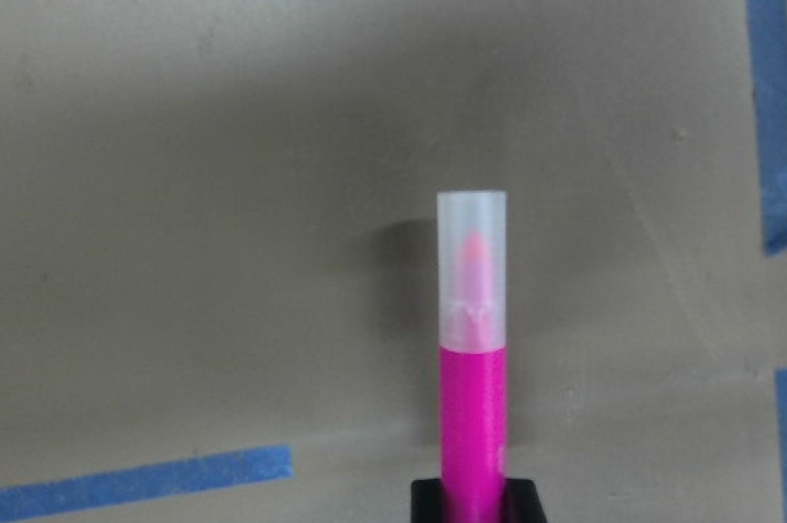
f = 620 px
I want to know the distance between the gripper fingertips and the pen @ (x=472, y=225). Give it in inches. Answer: Approx. 3.0 in.
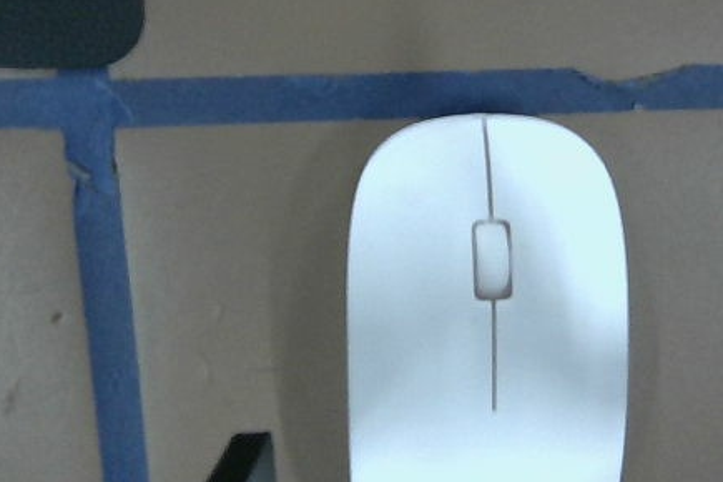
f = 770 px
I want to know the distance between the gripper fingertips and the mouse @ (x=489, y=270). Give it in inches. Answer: Approx. 1.5 in.
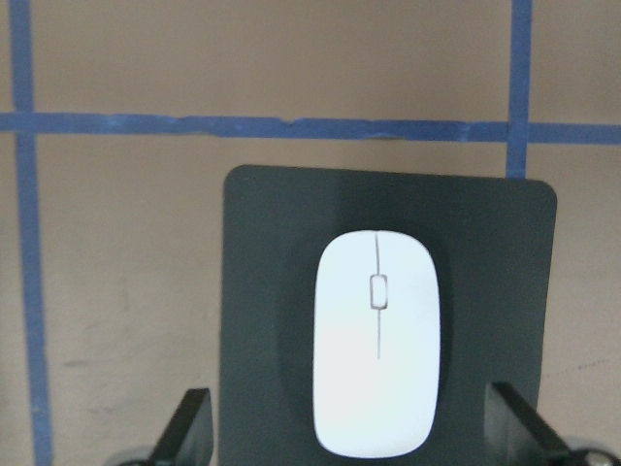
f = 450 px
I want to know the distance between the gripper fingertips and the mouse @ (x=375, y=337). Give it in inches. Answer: Approx. 1.7 in.
